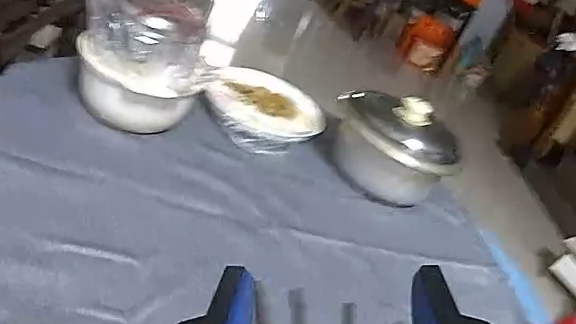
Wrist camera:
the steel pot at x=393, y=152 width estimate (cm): 19.4
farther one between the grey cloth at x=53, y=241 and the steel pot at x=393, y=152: steel pot
